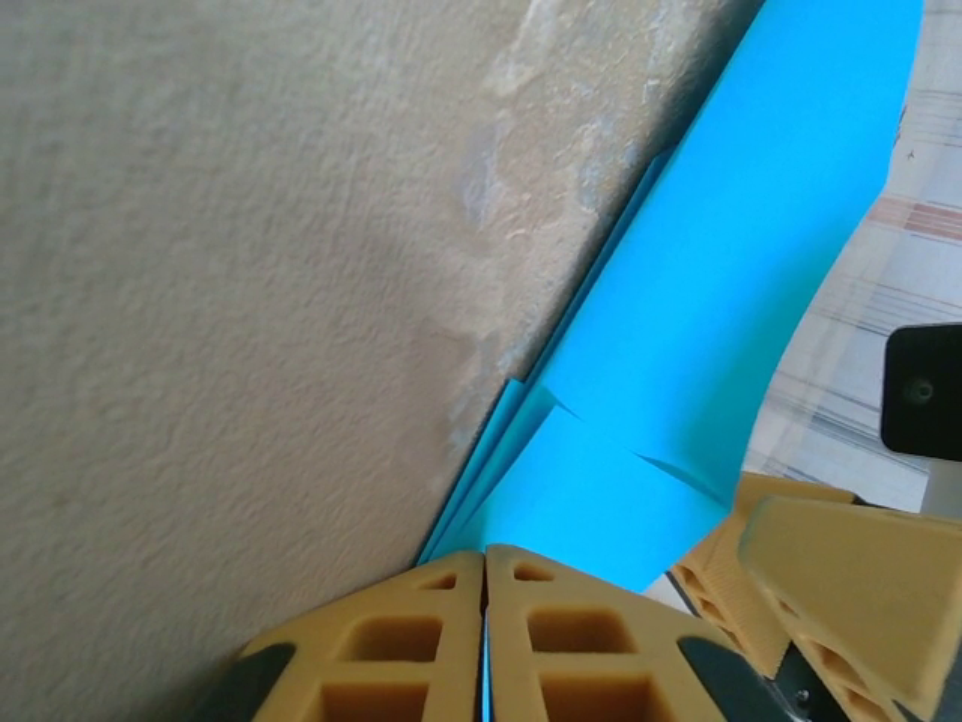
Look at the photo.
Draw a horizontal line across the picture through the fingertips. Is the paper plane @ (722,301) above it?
yes

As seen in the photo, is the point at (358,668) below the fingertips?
yes

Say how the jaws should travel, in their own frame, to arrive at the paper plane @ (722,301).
right: 4.8 centimeters, up: 3.1 centimeters, forward: 4.0 centimeters

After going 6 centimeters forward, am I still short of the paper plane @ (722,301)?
no

